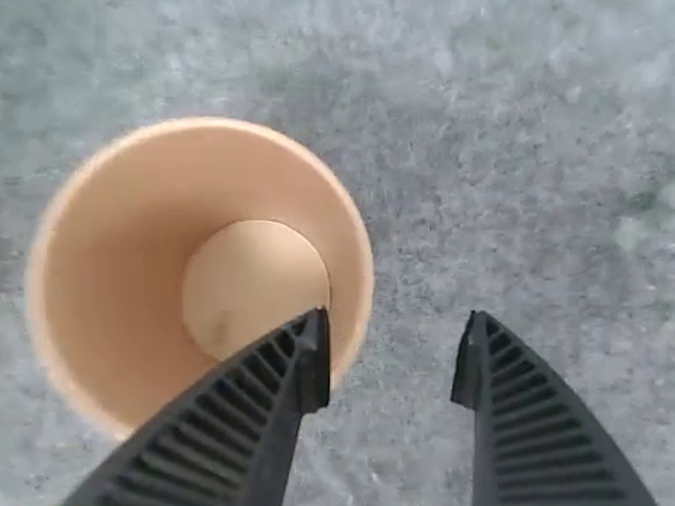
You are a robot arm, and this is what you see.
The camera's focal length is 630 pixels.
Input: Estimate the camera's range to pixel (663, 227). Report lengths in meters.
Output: About 0.234 m.
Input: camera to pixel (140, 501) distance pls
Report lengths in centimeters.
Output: About 8.4 cm from the camera.
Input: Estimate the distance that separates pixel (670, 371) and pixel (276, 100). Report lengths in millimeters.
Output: 177 mm or so.
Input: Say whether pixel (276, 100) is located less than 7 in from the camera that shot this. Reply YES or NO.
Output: NO
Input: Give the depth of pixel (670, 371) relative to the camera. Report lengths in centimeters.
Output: I'd estimate 22.6 cm.
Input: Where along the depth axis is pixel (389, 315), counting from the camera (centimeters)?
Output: I'd estimate 23.1 cm.
